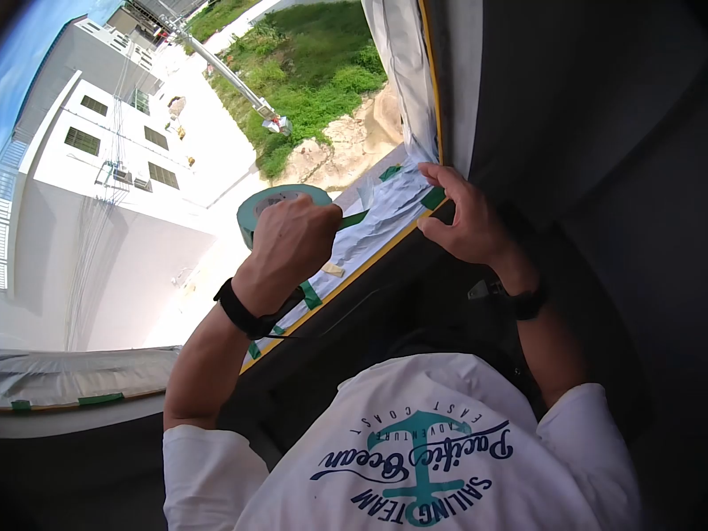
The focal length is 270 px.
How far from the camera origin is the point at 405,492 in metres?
0.167

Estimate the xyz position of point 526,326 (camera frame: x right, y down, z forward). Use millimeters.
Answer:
(231, 82, 306)

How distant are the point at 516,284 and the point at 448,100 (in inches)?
12.26

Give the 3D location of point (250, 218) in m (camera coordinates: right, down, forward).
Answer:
(-0.134, -0.060, 0.330)

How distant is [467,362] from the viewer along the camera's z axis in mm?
367

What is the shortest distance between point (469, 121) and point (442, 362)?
1.263 feet

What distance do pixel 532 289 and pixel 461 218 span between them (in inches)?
4.51

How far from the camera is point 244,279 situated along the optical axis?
10.07 inches

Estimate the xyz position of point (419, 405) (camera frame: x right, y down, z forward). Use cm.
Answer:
(7.7, 16.7, 29.0)

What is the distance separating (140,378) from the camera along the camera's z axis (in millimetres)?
535

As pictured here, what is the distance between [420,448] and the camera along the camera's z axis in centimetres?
22.1

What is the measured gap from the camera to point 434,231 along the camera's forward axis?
11.06 inches

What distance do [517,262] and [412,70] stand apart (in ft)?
1.016

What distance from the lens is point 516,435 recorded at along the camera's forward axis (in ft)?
0.642

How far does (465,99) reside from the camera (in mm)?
329

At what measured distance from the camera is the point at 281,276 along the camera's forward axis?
0.845 feet
